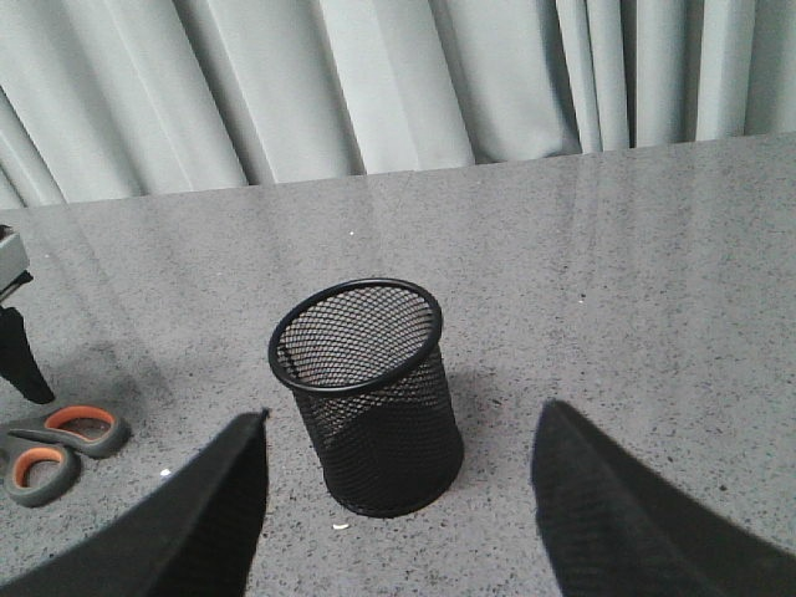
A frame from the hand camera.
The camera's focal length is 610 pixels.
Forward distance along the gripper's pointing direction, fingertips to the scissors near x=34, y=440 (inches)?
The remaining forward travel before the fingers are even with the scissors near x=34, y=440 is 10.0 in.
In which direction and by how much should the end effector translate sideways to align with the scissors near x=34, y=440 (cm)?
To line the gripper up with the scissors near x=34, y=440, it needs to move 24.4 cm left.
